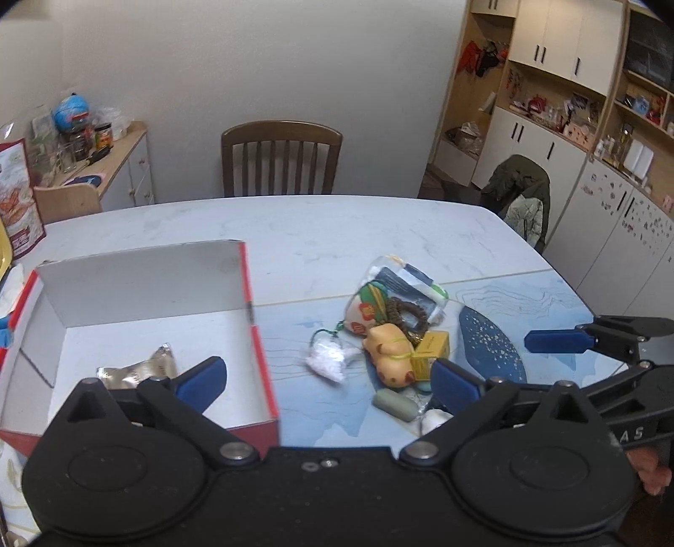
the spot at pixel column 327, row 160 or the spot at pixel column 453, row 195 farther away:
the spot at pixel column 453, row 195
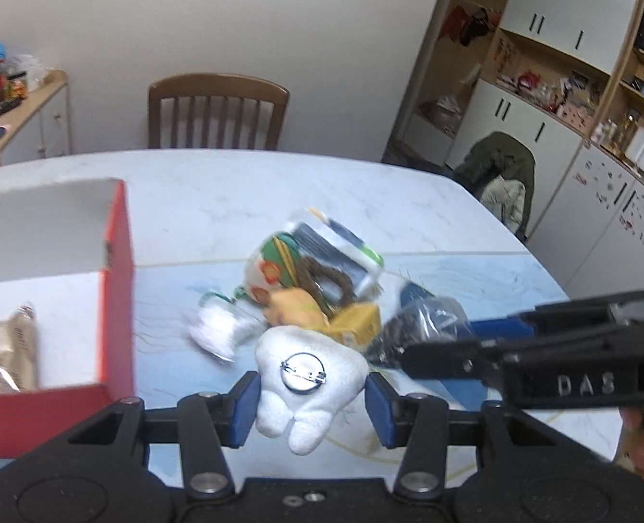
the spot at pixel column 100, row 212 or the spot at pixel column 167, row 152 farther away:
the spot at pixel column 167, row 152
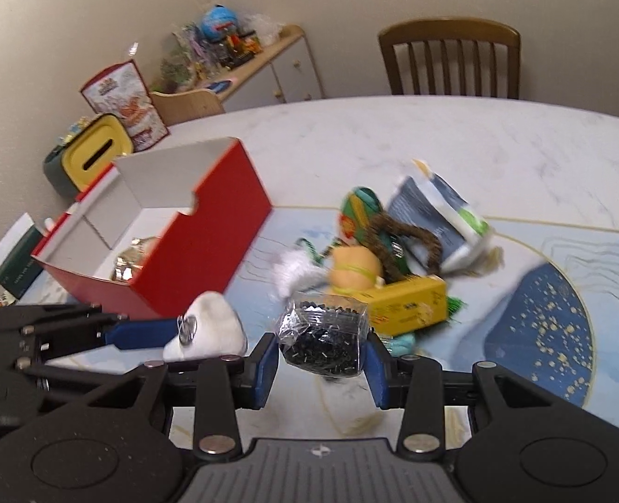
the spot at pixel column 204, row 304 or the spot at pixel column 65, row 183 farther away:
the spot at pixel column 65, row 183
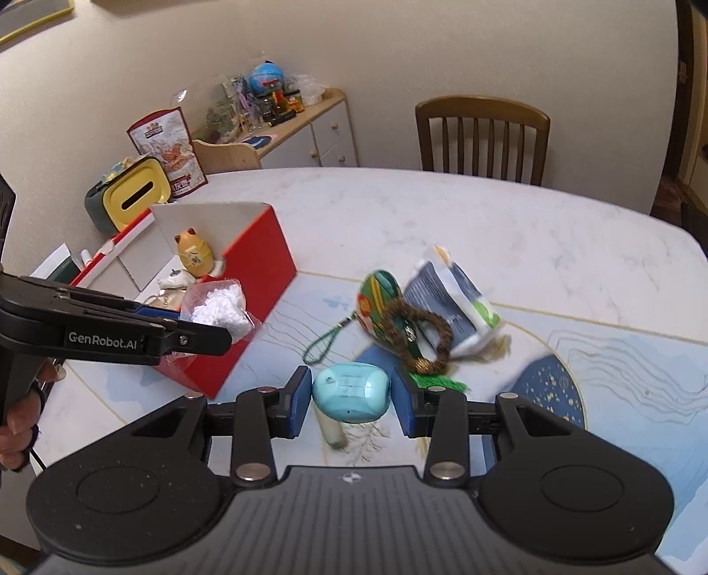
the spot at pixel column 230, row 30 or the spot at pixel column 344, row 204 farther away:
the spot at pixel column 230, row 30
